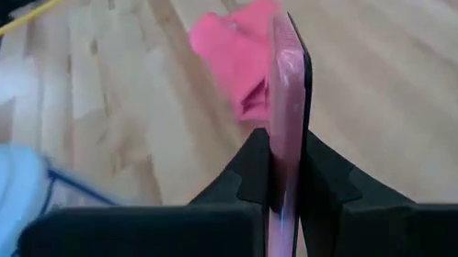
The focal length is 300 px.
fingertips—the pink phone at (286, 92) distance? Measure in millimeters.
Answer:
43 mm.
